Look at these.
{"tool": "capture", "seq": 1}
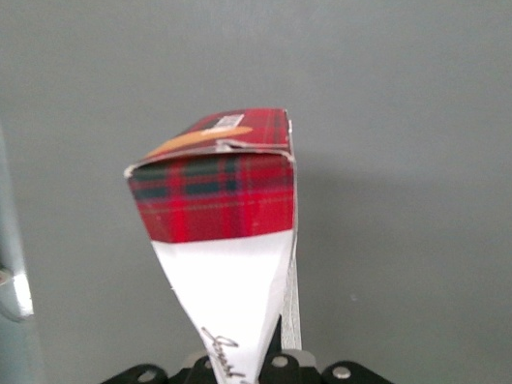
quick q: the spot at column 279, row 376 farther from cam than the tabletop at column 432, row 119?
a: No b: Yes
a: No
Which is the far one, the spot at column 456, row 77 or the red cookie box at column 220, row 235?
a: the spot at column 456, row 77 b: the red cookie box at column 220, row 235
a: the spot at column 456, row 77
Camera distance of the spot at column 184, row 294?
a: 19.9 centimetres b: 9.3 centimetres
b: 9.3 centimetres
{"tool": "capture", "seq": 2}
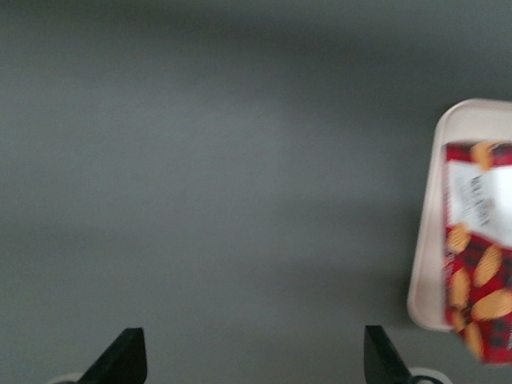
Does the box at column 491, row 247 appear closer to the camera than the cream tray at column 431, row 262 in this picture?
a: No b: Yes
b: Yes
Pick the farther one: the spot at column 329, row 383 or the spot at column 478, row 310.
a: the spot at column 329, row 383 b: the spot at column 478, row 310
a: the spot at column 329, row 383
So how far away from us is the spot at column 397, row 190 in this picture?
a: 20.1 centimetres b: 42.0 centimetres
b: 42.0 centimetres
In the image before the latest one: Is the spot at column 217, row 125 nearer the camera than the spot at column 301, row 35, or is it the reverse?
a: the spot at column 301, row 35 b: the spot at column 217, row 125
b: the spot at column 217, row 125
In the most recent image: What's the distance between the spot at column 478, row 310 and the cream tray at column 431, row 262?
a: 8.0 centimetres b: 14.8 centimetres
a: 8.0 centimetres
